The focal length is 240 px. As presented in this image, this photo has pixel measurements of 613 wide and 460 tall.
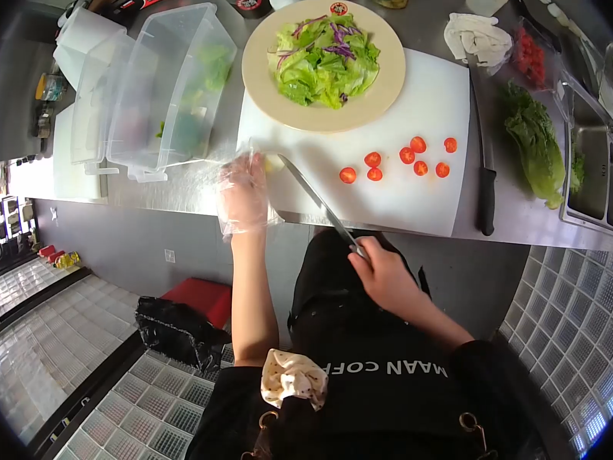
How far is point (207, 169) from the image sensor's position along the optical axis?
41.4 centimetres

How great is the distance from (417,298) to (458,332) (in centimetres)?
10.2

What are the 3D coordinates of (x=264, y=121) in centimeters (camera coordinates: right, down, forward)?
(-6.9, -17.7, 35.4)

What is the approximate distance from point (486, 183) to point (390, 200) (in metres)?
0.20

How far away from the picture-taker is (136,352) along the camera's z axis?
37.93 inches

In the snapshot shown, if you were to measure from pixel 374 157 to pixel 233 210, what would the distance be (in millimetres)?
222

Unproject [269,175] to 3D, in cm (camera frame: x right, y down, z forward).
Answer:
(-5.7, -8.4, 35.1)

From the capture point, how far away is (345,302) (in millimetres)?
427

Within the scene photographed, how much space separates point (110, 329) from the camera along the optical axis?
1057mm

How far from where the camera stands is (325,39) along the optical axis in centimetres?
26.3

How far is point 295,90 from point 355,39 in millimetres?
128

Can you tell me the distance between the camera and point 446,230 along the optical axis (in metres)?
0.37

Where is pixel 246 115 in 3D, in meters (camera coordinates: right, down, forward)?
(-0.103, -0.194, 0.359)

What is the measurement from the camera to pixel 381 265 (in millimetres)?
305

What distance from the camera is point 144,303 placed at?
3.363ft

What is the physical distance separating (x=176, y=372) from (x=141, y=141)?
47.51 inches

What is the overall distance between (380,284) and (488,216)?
10.57 inches

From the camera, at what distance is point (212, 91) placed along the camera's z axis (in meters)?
0.36
